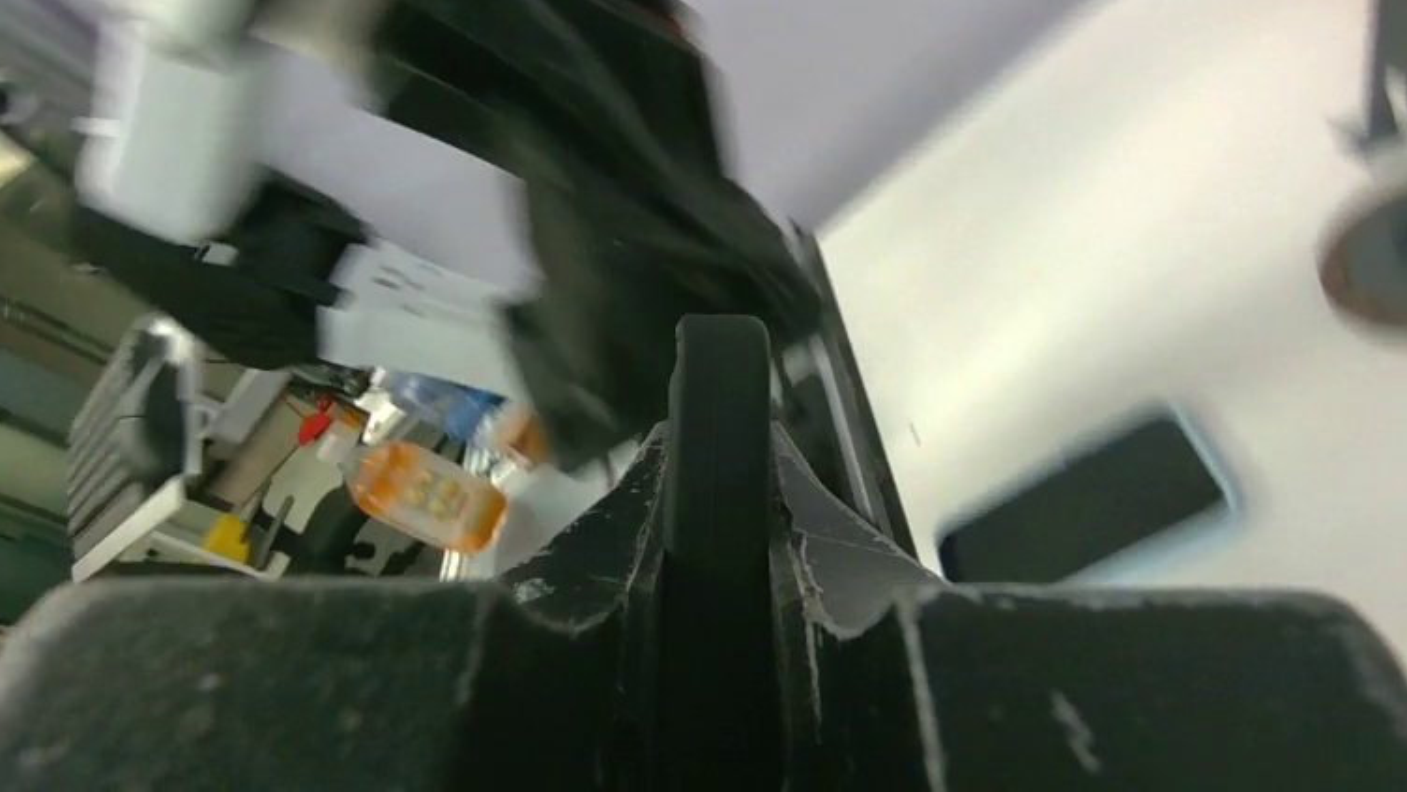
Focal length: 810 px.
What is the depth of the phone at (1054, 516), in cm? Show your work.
Real span ~ 14.8 cm
Edges: (939, 557), (1212, 460)
Apparent span = sqrt((1212 - 939)**2 + (557 - 460)**2) = 290 px
Depth = focal length * real span / apparent span = 810 * 14.8 / 290 = 41.3 cm
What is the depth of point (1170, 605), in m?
0.034
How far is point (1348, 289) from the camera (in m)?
0.374
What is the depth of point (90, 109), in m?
0.652
